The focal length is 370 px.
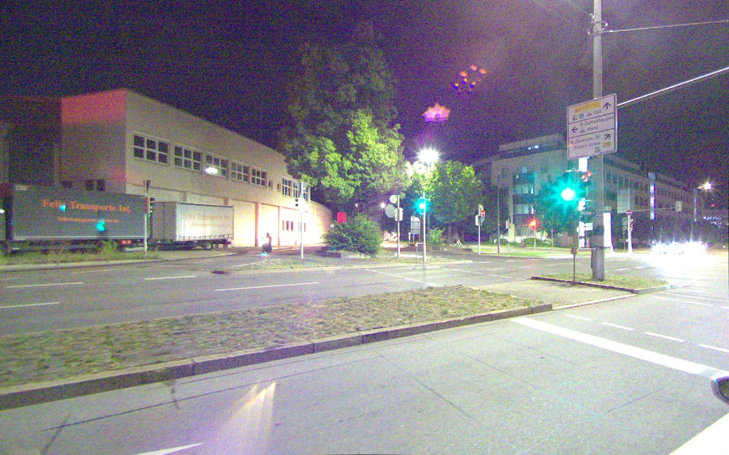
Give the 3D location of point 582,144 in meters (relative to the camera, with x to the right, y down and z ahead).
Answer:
(7.15, -2.73, 12.41)

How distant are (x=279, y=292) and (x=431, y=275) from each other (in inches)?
239

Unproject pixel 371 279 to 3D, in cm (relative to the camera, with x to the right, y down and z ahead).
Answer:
(14, 149, 1183)

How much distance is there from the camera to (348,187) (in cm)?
2212

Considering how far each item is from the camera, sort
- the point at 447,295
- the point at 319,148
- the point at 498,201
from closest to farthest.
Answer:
the point at 447,295, the point at 319,148, the point at 498,201

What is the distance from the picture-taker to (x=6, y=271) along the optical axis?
12.2 meters

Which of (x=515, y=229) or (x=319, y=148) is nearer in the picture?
(x=319, y=148)

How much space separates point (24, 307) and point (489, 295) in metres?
8.84

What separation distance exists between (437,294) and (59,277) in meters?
10.8

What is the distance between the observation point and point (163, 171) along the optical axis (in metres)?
30.7

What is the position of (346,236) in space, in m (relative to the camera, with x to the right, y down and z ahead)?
(-1.33, 0.39, 24.41)

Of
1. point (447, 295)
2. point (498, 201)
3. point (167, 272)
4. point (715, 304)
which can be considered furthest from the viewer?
point (498, 201)

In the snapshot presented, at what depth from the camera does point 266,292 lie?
346 inches

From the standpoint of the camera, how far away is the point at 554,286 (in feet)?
33.8

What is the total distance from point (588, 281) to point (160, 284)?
12245mm

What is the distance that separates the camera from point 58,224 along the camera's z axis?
829 inches

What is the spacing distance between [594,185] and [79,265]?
82791 mm

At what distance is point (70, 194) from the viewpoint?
2156 cm

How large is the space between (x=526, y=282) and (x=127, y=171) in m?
28.5

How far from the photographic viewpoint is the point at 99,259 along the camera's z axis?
58.3 feet

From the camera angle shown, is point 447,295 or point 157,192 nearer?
point 447,295

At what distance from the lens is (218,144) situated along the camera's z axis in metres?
36.8

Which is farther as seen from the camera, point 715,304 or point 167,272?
point 167,272
